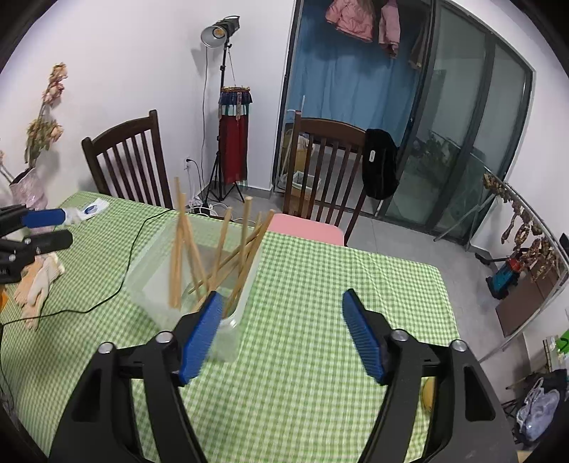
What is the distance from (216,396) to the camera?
10.25 inches

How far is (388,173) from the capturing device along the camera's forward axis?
0.839 metres

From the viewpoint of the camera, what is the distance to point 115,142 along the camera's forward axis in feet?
2.049

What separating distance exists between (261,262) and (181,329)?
1.326 ft

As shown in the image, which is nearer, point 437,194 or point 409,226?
point 437,194

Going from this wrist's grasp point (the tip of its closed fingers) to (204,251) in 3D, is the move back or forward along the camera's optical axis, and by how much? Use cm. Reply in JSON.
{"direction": "forward", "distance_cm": 19.0}

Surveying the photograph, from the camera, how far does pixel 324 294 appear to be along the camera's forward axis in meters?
0.438

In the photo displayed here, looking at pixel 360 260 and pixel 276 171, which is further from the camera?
pixel 276 171

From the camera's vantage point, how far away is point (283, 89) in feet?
4.772

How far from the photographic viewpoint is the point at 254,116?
1533mm

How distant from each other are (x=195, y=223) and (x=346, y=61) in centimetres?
287.0

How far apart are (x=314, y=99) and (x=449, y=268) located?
99.32 inches

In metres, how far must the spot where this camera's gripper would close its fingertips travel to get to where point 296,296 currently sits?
0.310

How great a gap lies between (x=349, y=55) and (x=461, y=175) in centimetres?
190.9

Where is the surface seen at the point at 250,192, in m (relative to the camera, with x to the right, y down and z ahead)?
(-0.301, -0.408, 2.035)

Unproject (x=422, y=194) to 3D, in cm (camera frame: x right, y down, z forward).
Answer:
(138.1, -41.3, 182.6)

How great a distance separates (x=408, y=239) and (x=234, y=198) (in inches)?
67.28

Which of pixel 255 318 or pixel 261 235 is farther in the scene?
pixel 255 318

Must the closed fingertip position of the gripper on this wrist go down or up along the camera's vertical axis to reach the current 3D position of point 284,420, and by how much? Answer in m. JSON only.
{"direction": "down", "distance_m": 0.241}

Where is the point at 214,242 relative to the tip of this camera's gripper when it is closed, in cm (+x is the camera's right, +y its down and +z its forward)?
(-10.1, -2.8, 18.3)

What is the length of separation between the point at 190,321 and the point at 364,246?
1.770m

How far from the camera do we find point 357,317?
0.095 meters

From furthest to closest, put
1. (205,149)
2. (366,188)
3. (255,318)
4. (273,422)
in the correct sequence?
(205,149) > (366,188) > (255,318) > (273,422)

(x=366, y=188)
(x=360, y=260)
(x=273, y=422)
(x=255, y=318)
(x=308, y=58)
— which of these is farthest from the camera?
(x=308, y=58)

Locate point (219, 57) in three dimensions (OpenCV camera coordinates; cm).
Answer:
(-45.2, -127.4, 113.5)

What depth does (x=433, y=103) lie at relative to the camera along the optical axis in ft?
4.128

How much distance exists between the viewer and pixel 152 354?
0.202 ft
